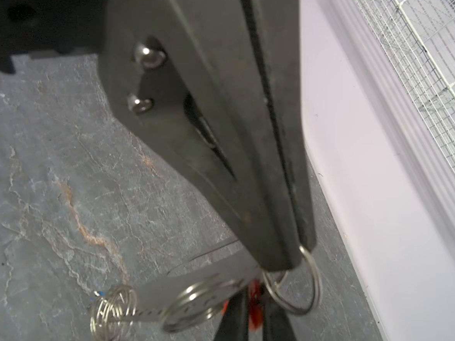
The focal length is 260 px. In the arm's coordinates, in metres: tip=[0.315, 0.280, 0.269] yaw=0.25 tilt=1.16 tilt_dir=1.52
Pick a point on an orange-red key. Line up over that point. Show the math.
Orange-red key: at (254, 290)
Going straight down, the gripper lands at: (251, 298)
Error right in the picture ≈ -0.005 m
Error up in the picture ≈ 0.001 m
Picture right, in the arm's axes = (cos(yaw), sin(yaw)) = (cos(0.25), sin(0.25)) = (0.969, 0.247)
Picture up, in the arm's axes = (-sin(yaw), cos(yaw)) = (-0.247, 0.969)
Move = error right × picture right + error up × picture up = -0.005 × (0.969, 0.247) + 0.001 × (-0.247, 0.969) = (-0.005, 0.000) m
New position = tip + move = (0.315, 0.280) + (-0.005, 0.000) = (0.310, 0.280) m
Distance to move = √((-0.005)² + 0.000²) = 0.005 m
Lined up already (within 0.02 m)? 0.005 < 0.02, so yes
